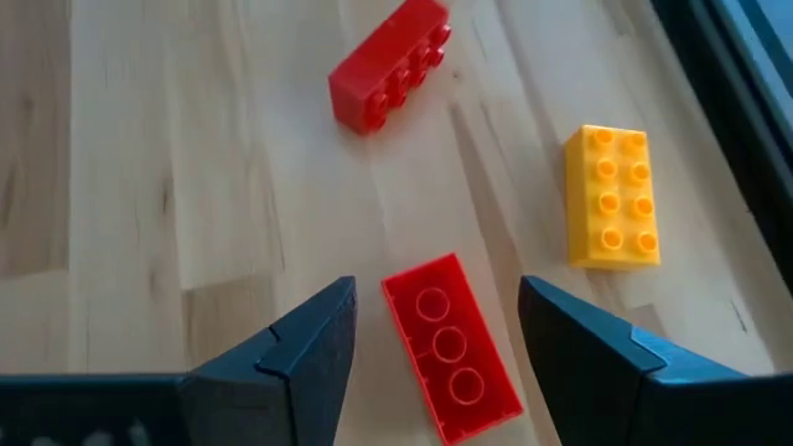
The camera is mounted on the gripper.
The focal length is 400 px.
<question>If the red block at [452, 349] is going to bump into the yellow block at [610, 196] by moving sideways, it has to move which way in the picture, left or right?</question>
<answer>right</answer>
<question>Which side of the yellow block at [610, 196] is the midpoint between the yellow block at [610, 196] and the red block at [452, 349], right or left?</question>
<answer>left</answer>
